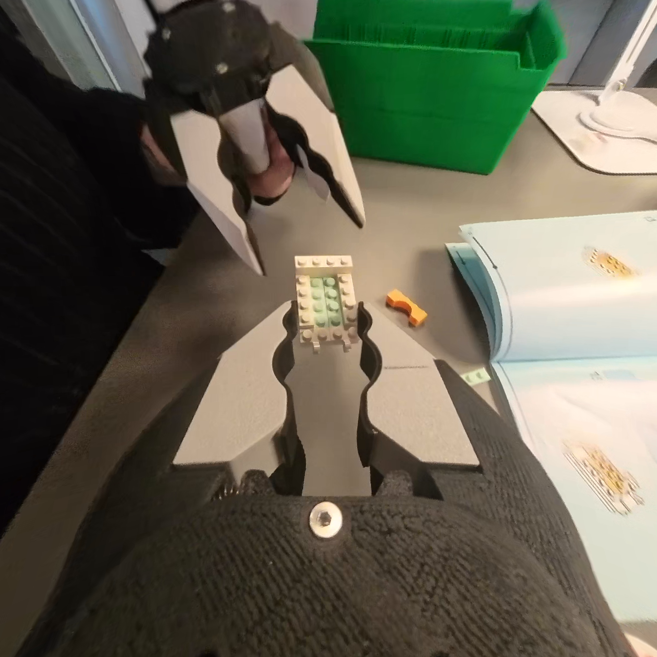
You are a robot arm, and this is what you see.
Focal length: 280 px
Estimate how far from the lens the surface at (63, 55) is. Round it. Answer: ~1.97 meters.
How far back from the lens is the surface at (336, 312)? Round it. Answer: ~0.15 meters.
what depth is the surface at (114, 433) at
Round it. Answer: ~0.17 meters.
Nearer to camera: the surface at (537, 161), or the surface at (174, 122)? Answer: The surface at (174, 122).
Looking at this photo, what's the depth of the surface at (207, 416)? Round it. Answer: ~0.07 meters.
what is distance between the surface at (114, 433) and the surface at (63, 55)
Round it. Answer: ~3.23 meters.
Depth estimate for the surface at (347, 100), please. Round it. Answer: ~0.29 meters.
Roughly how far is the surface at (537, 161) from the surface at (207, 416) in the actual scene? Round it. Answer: ~0.44 meters.
